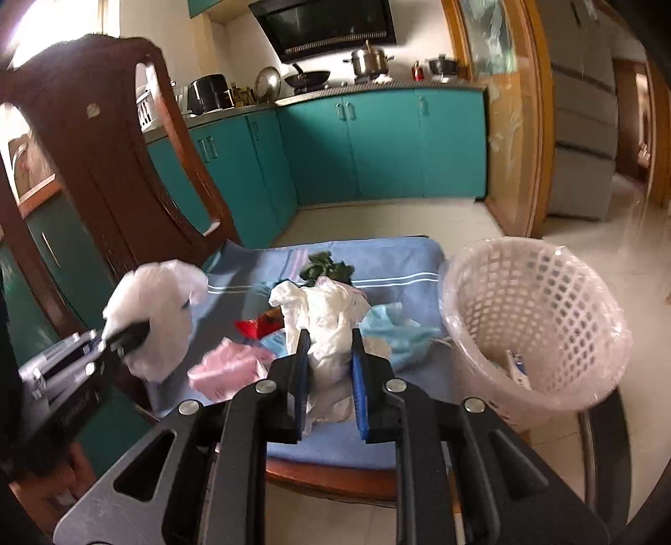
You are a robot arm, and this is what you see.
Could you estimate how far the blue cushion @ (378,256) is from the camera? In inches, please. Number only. 17
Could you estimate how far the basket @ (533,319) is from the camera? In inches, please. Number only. 14
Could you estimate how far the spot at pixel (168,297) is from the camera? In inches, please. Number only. 6
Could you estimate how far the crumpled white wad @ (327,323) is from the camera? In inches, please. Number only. 5
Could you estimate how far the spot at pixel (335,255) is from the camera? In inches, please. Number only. 18
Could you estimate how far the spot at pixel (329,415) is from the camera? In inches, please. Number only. 4
